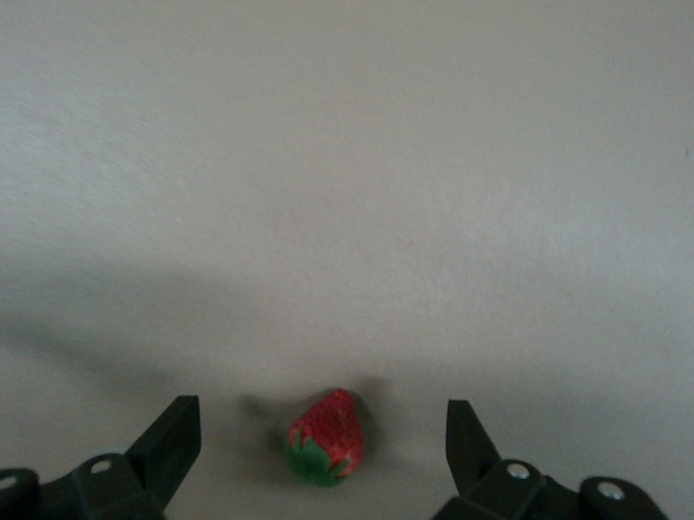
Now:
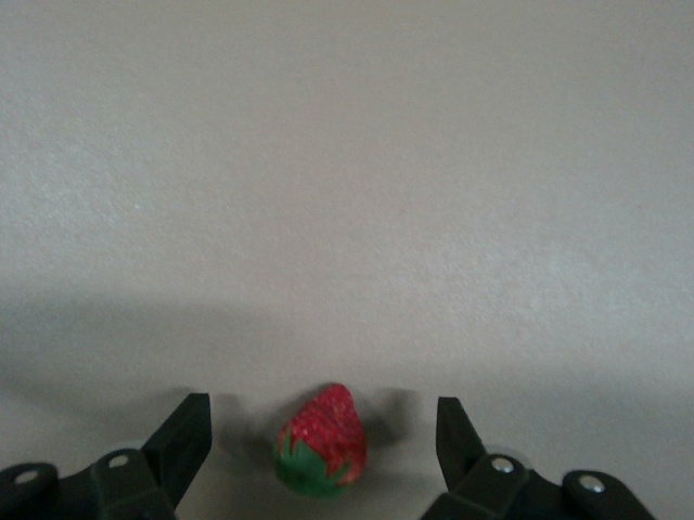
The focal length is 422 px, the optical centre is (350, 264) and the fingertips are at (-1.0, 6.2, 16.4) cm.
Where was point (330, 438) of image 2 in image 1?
[335, 437]
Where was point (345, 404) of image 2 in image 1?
[348, 408]
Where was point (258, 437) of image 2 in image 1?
[267, 426]
